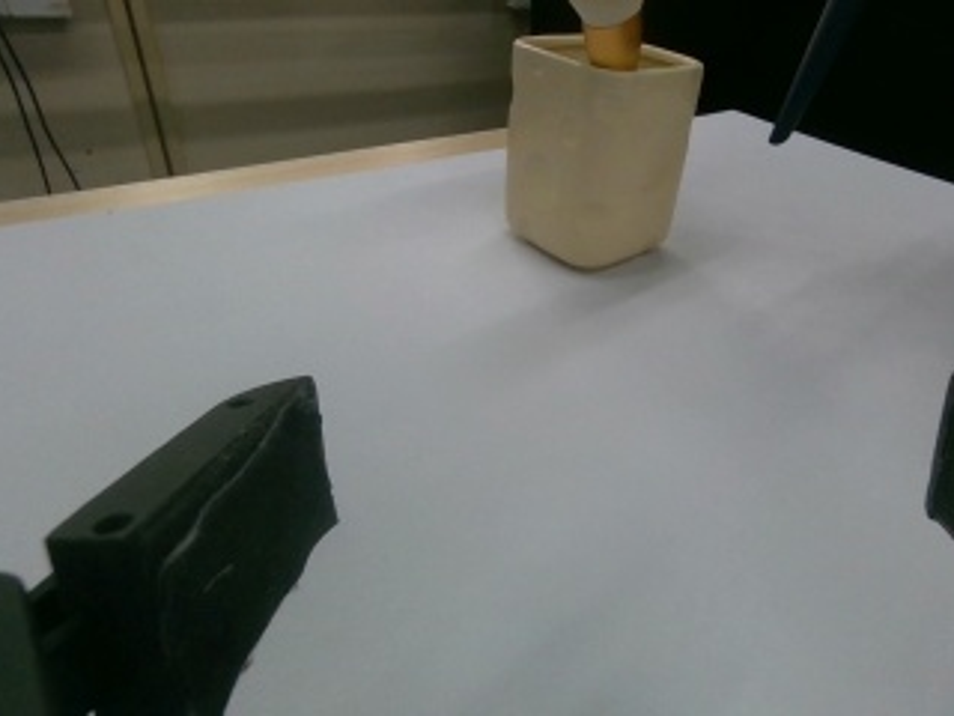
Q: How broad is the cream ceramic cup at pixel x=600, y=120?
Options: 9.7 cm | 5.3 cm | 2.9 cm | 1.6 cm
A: 9.7 cm
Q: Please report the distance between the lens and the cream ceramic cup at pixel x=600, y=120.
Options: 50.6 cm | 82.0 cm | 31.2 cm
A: 31.2 cm
